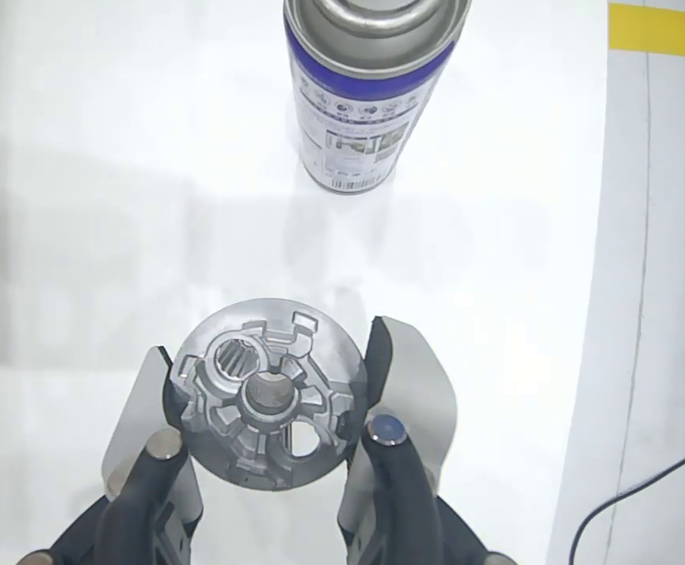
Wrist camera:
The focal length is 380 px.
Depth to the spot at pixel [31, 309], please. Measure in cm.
18.0
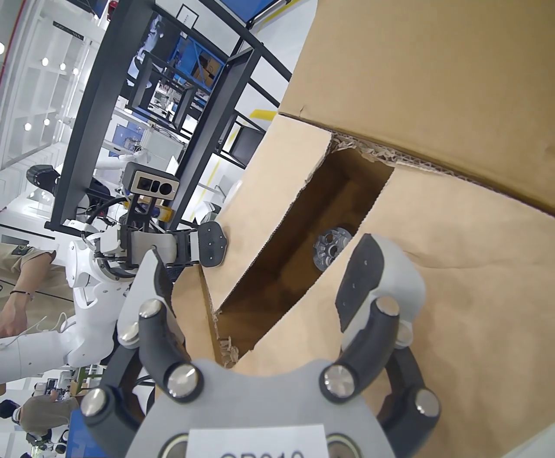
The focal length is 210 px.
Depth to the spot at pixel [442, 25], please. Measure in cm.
10.7
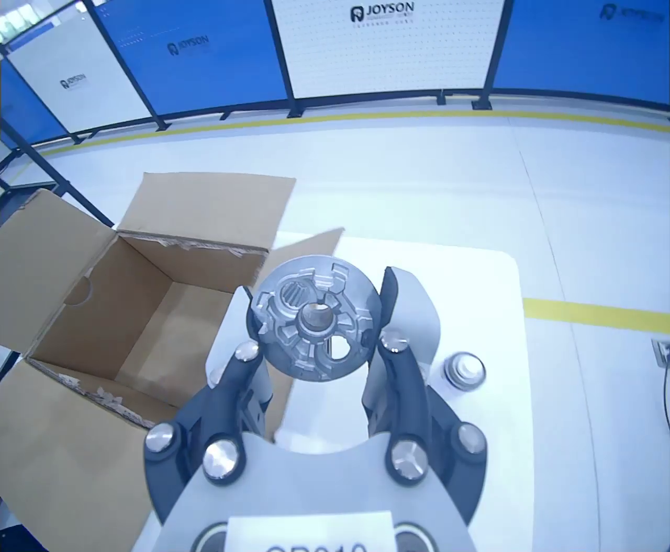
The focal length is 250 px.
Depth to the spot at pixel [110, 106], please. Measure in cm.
225.4
